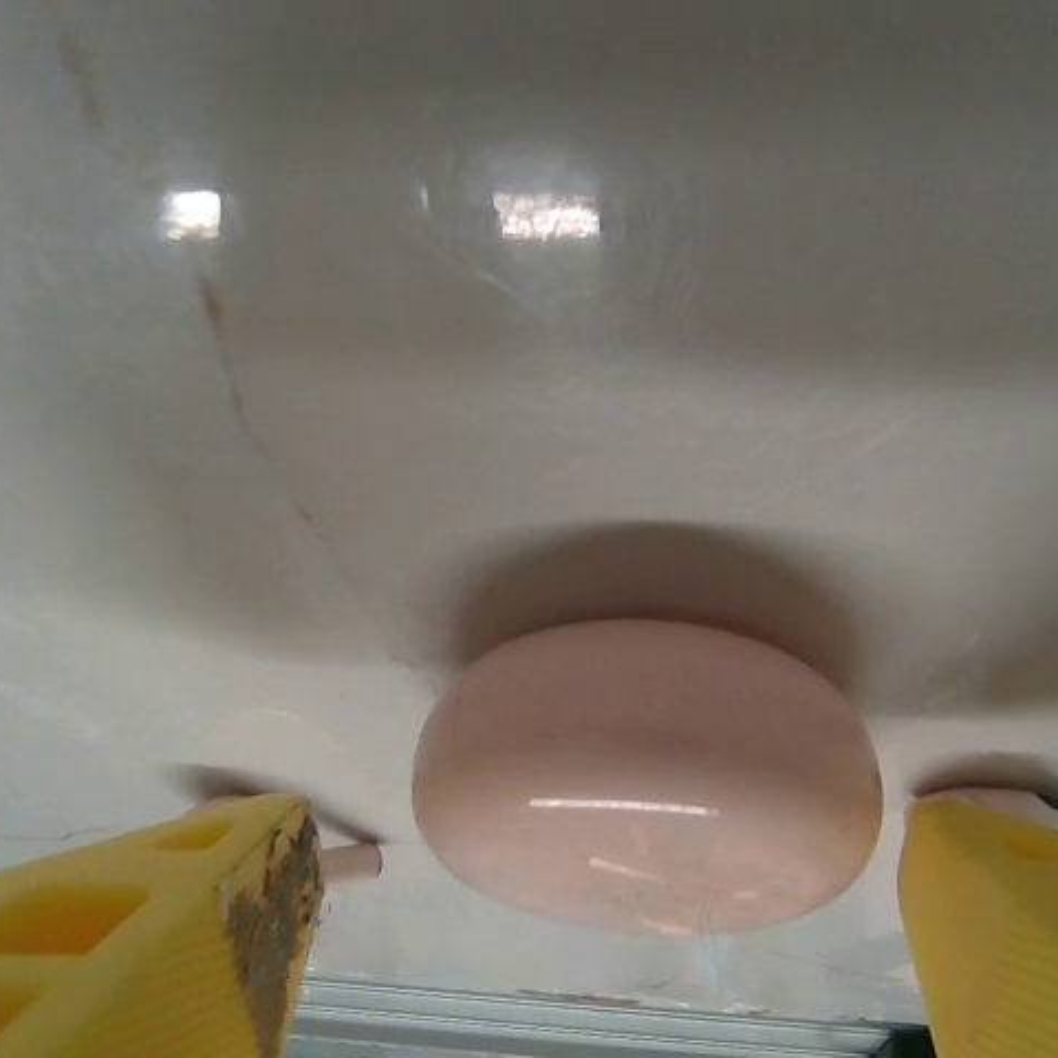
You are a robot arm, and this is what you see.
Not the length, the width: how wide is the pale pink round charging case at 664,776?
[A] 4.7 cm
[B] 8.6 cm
A
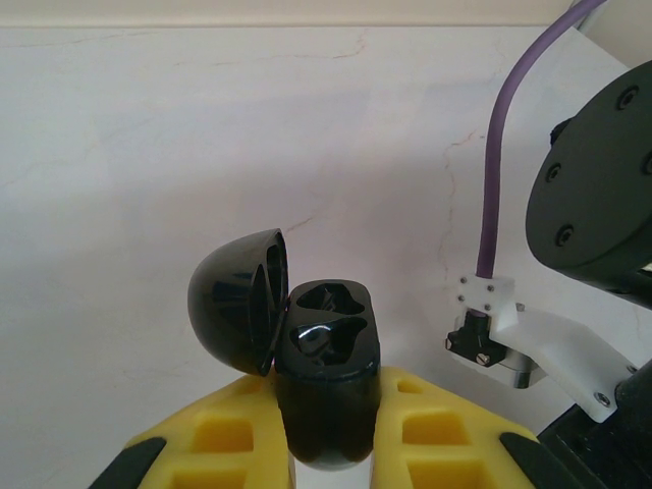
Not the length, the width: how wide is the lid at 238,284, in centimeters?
2.2 cm
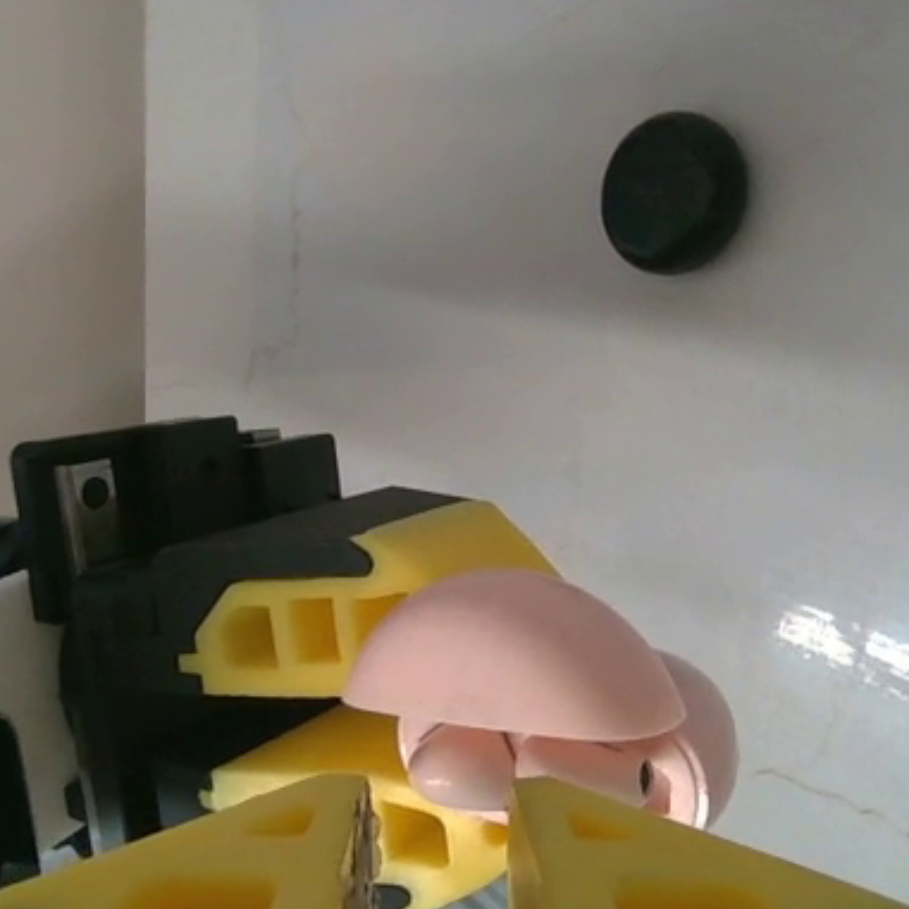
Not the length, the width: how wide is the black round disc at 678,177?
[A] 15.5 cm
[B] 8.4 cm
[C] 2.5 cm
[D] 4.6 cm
D
